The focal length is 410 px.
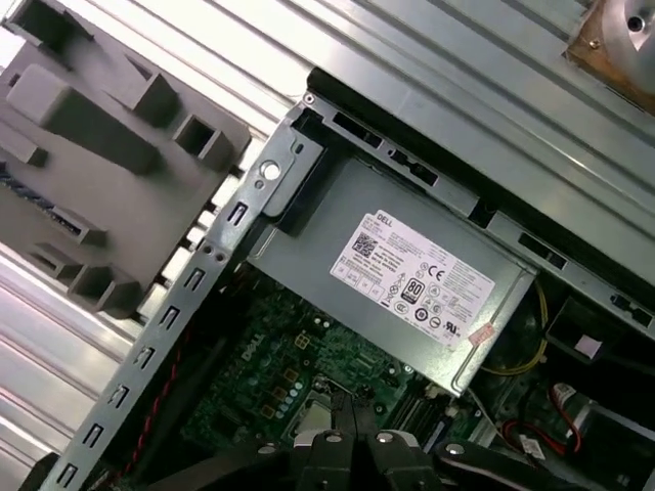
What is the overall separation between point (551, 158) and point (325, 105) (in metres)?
0.27

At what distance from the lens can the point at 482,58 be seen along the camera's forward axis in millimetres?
381

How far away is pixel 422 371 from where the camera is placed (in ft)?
0.69

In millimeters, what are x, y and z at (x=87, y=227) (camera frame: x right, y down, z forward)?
(-201, -20, 339)

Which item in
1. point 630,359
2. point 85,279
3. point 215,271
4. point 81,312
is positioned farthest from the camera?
point 81,312

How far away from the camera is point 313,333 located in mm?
348

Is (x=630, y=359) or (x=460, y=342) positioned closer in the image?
(x=460, y=342)

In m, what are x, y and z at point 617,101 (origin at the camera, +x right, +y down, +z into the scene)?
(0.277, -0.142, 0.380)

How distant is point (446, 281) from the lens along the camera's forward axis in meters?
0.21

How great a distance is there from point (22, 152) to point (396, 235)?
34.3cm

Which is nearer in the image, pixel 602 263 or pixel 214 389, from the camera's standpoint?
pixel 602 263

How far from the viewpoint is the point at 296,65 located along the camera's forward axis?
1.235 ft

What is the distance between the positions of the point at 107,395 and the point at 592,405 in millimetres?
303

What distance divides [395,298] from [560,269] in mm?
84

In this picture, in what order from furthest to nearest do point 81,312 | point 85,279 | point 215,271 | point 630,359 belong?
point 81,312 > point 85,279 > point 630,359 > point 215,271

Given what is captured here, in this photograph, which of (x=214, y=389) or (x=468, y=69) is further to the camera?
(x=468, y=69)

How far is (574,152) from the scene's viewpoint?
379 mm

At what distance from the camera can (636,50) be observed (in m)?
0.35

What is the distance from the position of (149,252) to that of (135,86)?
15.2 cm

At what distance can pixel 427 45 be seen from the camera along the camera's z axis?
0.38 metres

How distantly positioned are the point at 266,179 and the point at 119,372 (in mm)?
117

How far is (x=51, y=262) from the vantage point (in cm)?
33.8

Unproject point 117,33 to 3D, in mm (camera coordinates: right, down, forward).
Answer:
(-194, -203, 373)
